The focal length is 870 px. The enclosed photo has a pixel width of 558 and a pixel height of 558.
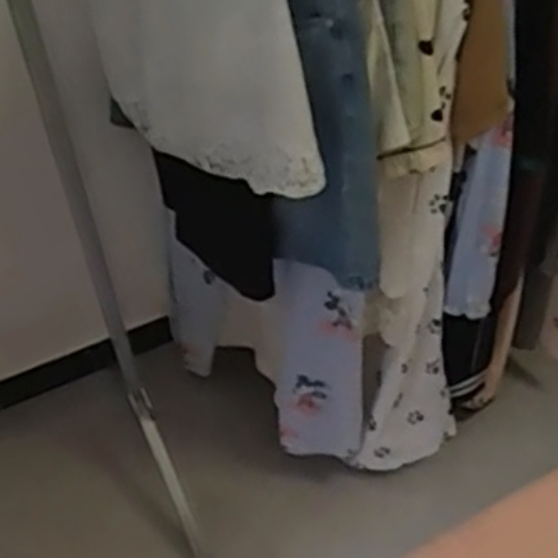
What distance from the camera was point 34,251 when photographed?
197.9 cm

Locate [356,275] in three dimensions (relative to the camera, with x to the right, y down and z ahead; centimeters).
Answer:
(9.8, -0.4, 112.8)

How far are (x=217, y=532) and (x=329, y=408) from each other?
1.210 ft

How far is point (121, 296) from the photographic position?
1759 mm

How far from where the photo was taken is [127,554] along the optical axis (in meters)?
1.53

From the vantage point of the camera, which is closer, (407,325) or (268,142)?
(268,142)

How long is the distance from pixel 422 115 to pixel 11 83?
0.86m

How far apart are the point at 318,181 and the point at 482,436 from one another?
84.5 centimetres

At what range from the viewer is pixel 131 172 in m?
1.56

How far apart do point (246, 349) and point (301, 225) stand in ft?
1.91

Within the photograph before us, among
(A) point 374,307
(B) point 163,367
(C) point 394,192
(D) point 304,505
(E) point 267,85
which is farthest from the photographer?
(B) point 163,367

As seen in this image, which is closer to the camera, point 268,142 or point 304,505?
point 268,142

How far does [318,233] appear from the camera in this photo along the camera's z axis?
1.14 meters

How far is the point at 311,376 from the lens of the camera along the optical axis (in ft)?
4.64

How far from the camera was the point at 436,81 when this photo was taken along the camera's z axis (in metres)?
1.06

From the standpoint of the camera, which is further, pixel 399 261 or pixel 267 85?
pixel 399 261

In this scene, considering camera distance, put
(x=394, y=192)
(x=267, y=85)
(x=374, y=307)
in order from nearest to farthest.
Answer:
(x=267, y=85) → (x=394, y=192) → (x=374, y=307)

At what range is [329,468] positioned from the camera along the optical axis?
5.228 feet

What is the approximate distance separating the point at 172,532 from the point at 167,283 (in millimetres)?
474

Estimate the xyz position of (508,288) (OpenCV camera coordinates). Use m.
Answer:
(0.355, 0.014, 1.376)

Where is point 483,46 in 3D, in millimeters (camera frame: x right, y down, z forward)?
(245, -279, 1063)

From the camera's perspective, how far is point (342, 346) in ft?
4.43

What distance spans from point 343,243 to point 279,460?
0.66 metres
